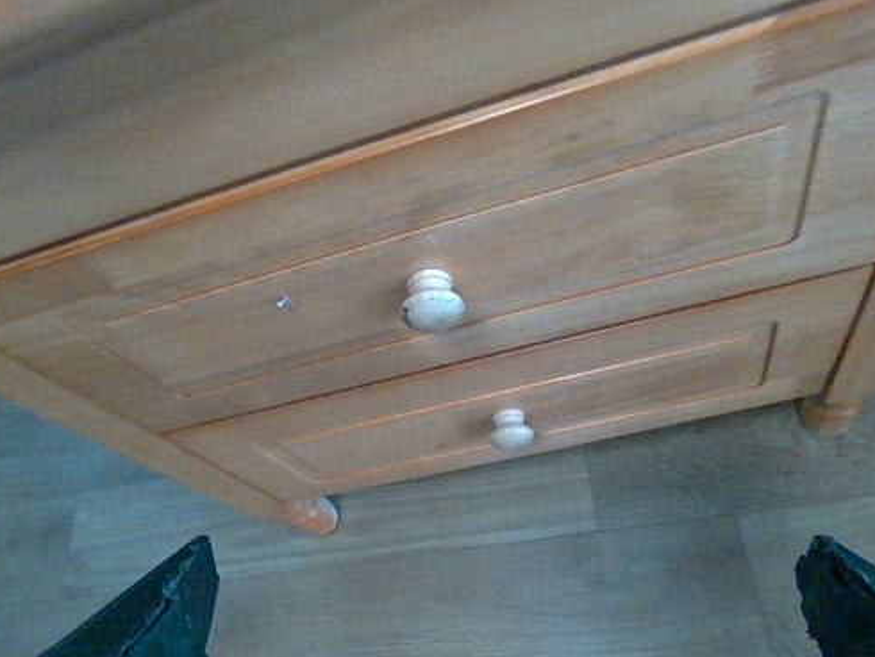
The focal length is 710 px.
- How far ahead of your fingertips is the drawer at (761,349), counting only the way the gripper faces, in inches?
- That'd be 10.2 inches.
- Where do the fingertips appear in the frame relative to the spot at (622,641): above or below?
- The fingertips appear above the spot at (622,641) in the frame.
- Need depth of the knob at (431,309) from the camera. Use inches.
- The knob at (431,309) sits about 10.7 inches away.
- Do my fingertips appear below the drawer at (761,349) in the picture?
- Yes.
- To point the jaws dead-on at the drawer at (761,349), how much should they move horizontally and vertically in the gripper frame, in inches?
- The gripper should go 6.4 inches to the right and 3.8 inches down.
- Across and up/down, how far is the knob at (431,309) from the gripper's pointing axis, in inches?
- Aligning the claw with the knob at (431,309) in the tool frame takes 0.4 inches to the left and 1.5 inches down.
